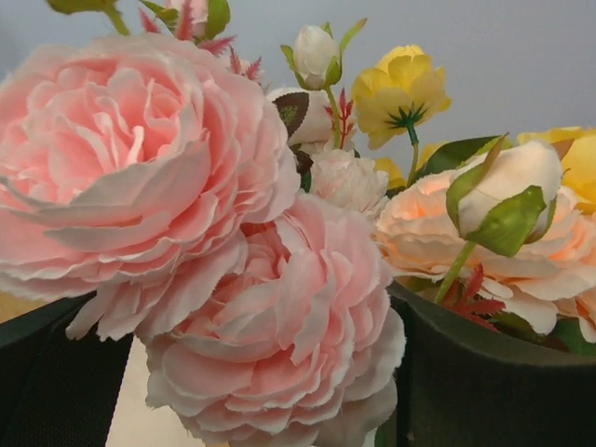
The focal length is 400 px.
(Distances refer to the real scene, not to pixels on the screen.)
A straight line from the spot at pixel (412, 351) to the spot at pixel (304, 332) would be 1.2 in long.
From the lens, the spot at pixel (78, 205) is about 2.6 in away.
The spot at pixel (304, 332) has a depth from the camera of 3.1 in.
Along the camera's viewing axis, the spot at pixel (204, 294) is 3.0 in out.
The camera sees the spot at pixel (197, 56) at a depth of 3.4 in.
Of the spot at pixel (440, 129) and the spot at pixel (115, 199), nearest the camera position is the spot at pixel (115, 199).
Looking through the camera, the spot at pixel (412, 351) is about 3.8 in away.
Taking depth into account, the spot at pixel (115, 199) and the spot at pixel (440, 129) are 15.2 in apart.
